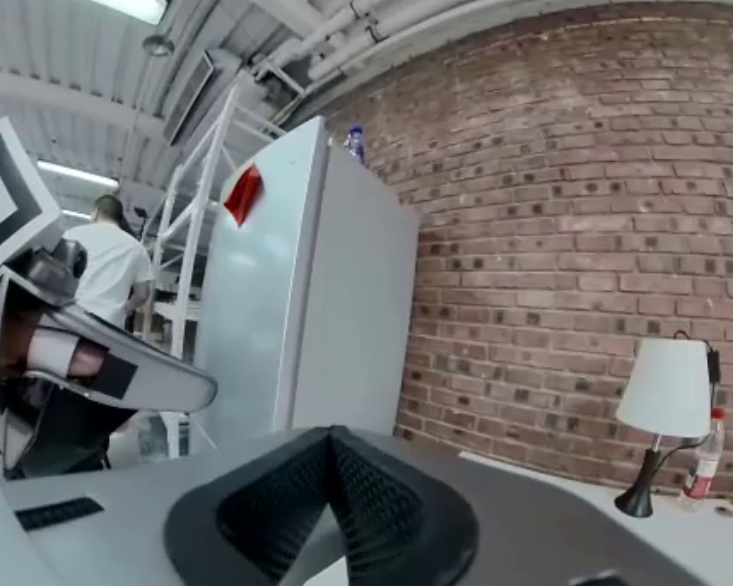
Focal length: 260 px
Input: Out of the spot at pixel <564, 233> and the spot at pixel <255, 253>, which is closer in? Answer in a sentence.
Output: Comparing the spot at pixel <564, 233> and the spot at pixel <255, 253>, the smaller distance from the camera belongs to the spot at pixel <255, 253>.
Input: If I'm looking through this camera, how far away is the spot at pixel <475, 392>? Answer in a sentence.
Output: From where the picture was taken, the spot at pixel <475, 392> is about 78.0 centimetres away.
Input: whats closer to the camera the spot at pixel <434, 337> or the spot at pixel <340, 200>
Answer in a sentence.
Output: Of the spot at pixel <434, 337> and the spot at pixel <340, 200>, nearest the camera position is the spot at pixel <340, 200>.
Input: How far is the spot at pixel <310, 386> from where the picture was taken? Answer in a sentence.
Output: In camera coordinates, the spot at pixel <310, 386> has a depth of 51.8 centimetres.
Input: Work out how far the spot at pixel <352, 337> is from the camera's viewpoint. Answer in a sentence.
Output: The spot at pixel <352, 337> has a depth from the camera of 63.6 centimetres.
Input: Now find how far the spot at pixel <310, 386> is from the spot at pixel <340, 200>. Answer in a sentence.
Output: The segment joining the spot at pixel <340, 200> and the spot at pixel <310, 386> has a length of 42.4 centimetres.
